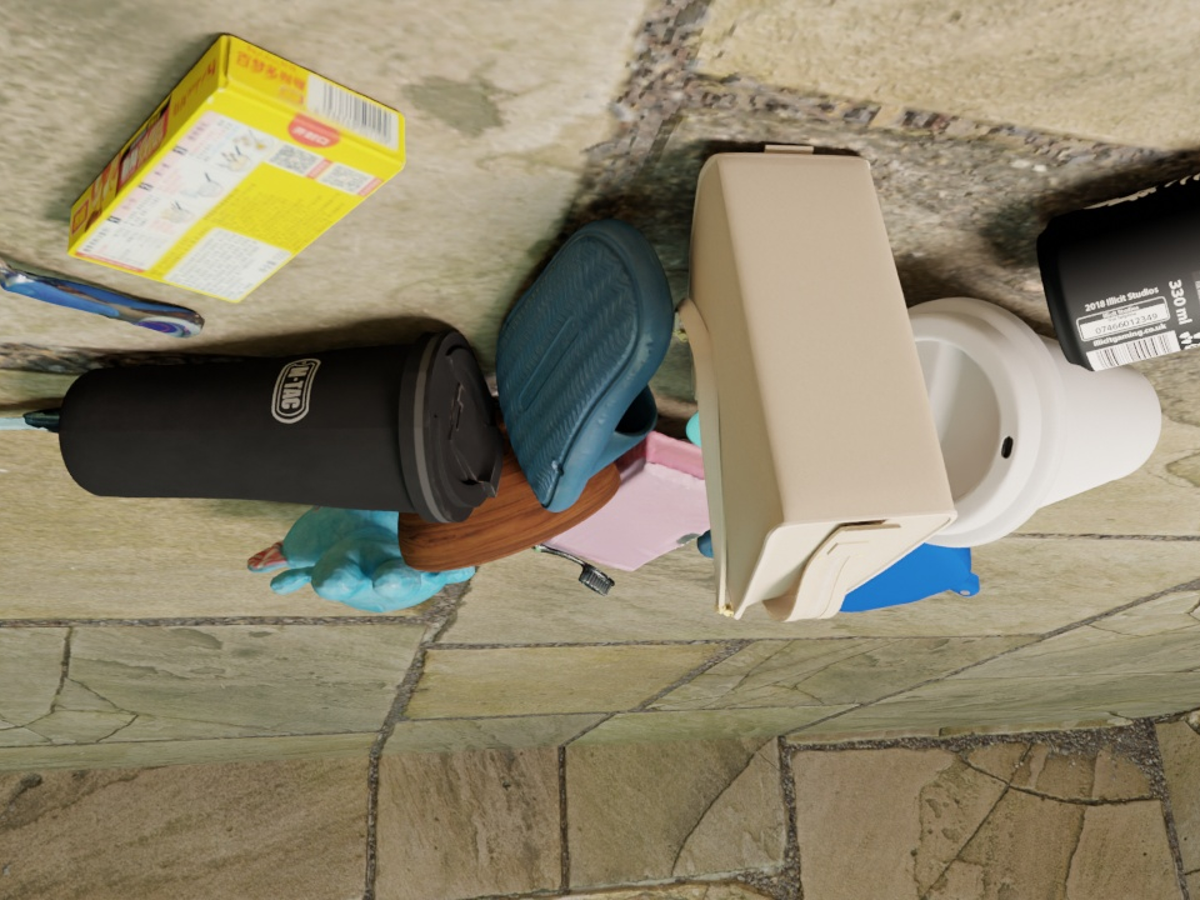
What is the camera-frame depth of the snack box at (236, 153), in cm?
47.7
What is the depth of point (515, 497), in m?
0.70
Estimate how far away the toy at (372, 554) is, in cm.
83.1
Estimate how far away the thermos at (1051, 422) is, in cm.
66.9
